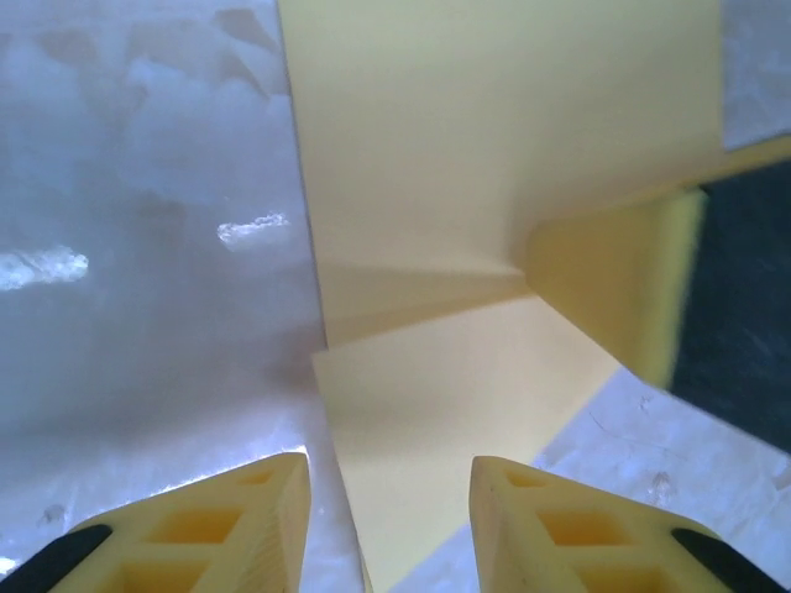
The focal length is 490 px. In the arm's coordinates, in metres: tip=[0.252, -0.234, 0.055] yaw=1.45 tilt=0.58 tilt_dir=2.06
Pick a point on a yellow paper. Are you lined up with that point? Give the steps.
Yellow paper: pixel (424, 395)
Spot straight below the gripper: (313, 406)
Error right in the picture ~ 0.034 m
Error up in the picture ~ -0.002 m
Picture right, in the arm's axes = (cos(yaw), sin(yaw)) = (cos(1.45), sin(1.45)) = (0.121, 0.993)
Picture up, in the arm's axes = (-sin(yaw), cos(yaw)) = (-0.993, 0.121)
Move = error right * picture right + error up * picture up = 0.034 * (0.121, 0.993) + (-0.002) * (-0.993, 0.121) = (0.006, 0.034) m
Target = tip + move = (0.252, -0.234) + (0.006, 0.034) = (0.258, -0.200) m
Length of the move = sqrt(0.006**2 + 0.034**2) = 0.035 m
Lined up (within 0.02 m)? 0.035 >= 0.02, so no
